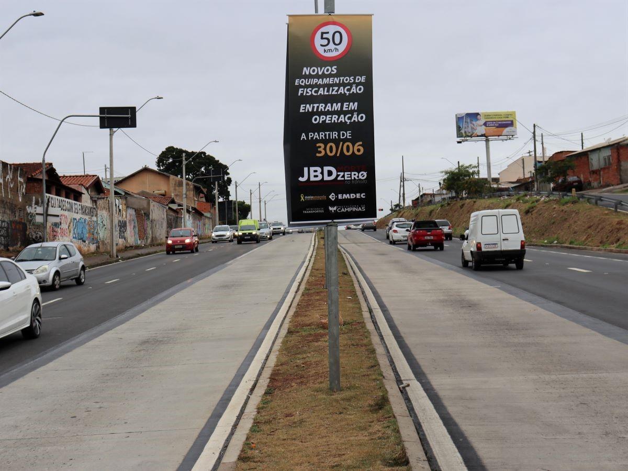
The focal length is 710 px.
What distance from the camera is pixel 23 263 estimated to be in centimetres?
2231

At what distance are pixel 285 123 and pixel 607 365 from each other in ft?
16.1

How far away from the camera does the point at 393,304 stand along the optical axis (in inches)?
621

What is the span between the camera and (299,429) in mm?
6277

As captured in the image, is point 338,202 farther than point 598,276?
No

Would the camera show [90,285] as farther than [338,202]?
Yes

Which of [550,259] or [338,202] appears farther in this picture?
[550,259]

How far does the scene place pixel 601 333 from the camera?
438 inches

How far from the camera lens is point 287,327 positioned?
1232 cm

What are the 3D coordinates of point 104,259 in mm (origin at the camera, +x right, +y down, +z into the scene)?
(-11759, 1369, 40031)

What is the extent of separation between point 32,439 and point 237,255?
32.9 meters

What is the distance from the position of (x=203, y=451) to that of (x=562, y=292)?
12976 millimetres

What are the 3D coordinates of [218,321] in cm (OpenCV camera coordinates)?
(-186, 168, 1388)

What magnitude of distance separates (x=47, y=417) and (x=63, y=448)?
1.22 metres

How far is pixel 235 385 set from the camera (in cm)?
834

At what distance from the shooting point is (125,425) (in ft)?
22.2

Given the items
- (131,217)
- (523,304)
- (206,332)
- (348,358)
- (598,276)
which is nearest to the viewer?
(348,358)

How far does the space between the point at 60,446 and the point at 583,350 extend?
6.89 m

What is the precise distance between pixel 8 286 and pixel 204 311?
509cm

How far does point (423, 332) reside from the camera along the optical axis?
11.9m

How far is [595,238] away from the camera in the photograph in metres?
41.2

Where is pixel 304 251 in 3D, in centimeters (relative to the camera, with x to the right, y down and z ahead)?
(-55, 91, 4059)

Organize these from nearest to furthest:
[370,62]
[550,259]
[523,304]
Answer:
[370,62] → [523,304] → [550,259]
